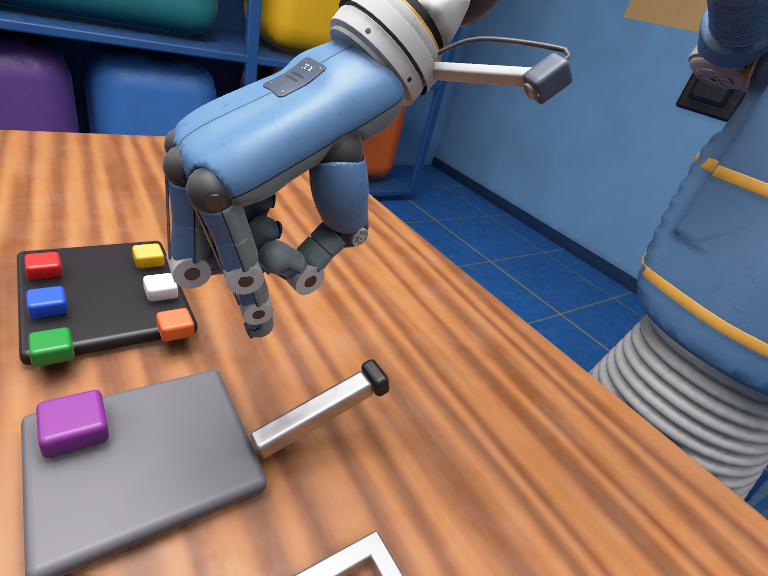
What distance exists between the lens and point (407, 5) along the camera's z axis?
30.2 centimetres

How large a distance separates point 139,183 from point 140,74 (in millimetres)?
1548

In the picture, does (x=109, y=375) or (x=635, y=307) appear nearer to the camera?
(x=109, y=375)

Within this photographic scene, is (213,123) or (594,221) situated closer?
(213,123)

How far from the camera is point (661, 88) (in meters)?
2.563

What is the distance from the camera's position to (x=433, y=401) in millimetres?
568

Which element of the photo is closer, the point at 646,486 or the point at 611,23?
the point at 646,486

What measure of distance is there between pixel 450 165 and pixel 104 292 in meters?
3.750

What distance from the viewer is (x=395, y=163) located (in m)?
3.954

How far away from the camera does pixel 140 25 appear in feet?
6.562

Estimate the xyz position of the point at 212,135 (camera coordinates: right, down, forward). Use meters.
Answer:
(-0.110, -0.098, 0.286)

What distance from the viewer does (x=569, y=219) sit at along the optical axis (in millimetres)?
3150

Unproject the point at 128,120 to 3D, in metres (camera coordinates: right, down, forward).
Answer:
(-1.216, -0.797, 2.117)

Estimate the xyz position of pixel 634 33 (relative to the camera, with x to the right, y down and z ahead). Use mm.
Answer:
(1484, -1508, 2635)

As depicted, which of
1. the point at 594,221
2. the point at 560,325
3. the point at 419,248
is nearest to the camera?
the point at 419,248

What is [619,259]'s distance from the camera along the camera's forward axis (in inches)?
114.31

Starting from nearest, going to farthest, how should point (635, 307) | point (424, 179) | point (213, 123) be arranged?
1. point (213, 123)
2. point (635, 307)
3. point (424, 179)

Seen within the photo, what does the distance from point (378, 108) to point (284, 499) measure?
354 millimetres

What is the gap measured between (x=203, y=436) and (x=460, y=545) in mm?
267

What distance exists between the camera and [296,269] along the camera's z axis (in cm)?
35.3

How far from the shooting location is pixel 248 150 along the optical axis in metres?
0.273

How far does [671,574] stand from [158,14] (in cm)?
248.9

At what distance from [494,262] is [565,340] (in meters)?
0.726
